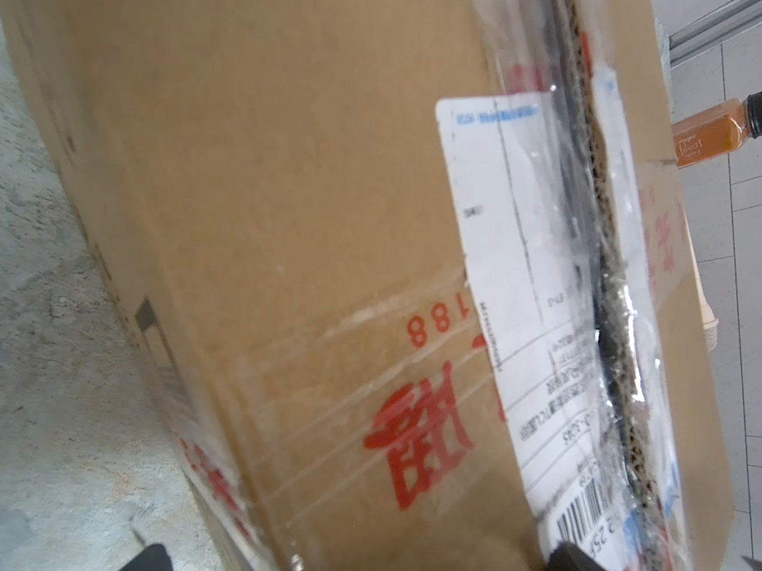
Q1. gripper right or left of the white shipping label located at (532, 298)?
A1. left

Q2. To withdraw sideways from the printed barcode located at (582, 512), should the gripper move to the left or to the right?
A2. left

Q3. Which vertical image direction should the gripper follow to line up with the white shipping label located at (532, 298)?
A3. up

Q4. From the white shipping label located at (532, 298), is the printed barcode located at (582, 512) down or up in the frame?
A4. down

